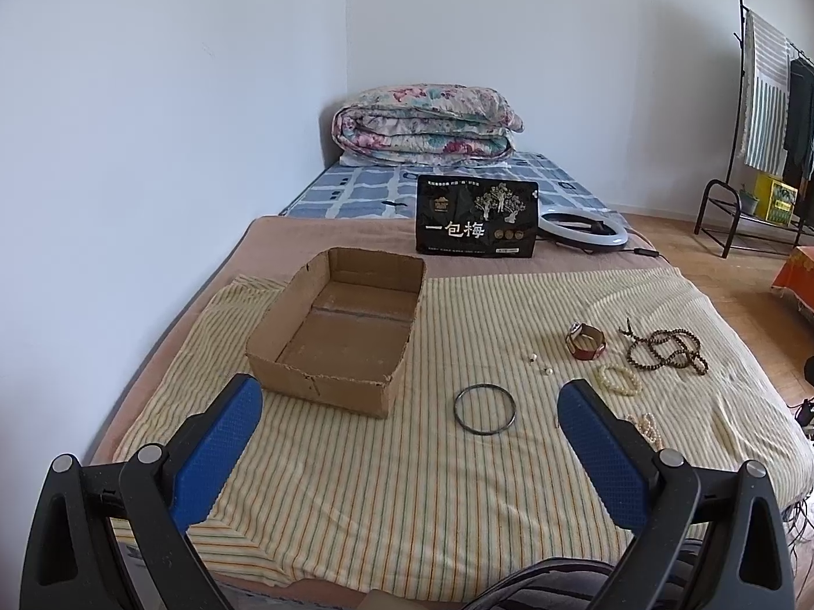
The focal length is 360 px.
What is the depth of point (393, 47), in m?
1.524
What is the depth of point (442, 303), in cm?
54.7
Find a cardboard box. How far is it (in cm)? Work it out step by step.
Position in the image: (332, 342)
Opposite edges: (269, 308), (408, 340)
Size in the image = √((408 - 269)² + (340 - 308)²) = 143 px
Physical size ≈ 18.5 cm
Depth = focal length · physical size / size in the image = 360 · 18.5 / 143 = 46.6 cm
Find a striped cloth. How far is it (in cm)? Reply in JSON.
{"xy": [406, 505], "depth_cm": 27.7}
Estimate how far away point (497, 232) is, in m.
0.664
